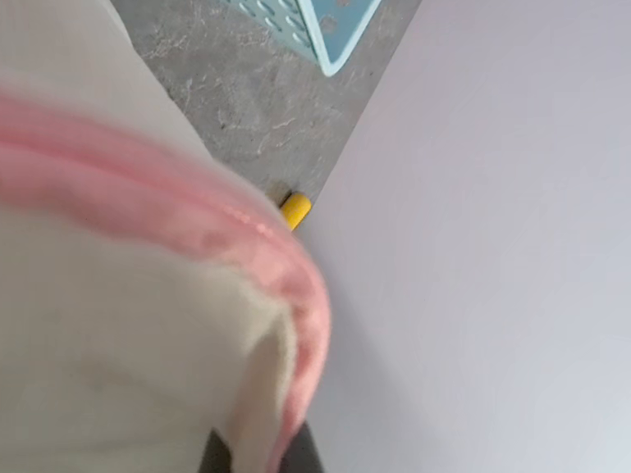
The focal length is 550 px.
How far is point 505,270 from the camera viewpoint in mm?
717

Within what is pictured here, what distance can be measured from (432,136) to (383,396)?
310mm

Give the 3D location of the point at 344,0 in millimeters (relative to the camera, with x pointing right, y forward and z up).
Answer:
(14, 261, 109)

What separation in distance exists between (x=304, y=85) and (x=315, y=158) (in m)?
0.152

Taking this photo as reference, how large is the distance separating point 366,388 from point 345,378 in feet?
0.090

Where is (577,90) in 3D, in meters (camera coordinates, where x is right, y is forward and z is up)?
(0.317, 0.709, 0.174)

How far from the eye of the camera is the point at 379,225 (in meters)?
0.742

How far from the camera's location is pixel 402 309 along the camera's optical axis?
2.412 feet

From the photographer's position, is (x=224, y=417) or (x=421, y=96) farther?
(x=421, y=96)

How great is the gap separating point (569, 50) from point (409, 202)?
0.869ft

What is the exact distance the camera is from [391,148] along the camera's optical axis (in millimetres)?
741

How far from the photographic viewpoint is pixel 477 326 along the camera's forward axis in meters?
0.721

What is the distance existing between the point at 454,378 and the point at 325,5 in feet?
1.811

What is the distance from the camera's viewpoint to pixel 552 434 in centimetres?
70.5

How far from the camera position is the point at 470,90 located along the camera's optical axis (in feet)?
2.389

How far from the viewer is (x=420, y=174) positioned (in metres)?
0.735

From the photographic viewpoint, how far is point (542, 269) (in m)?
0.711

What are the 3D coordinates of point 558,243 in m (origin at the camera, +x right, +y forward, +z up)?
(0.282, 0.709, 0.000)

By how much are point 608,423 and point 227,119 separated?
0.557 metres
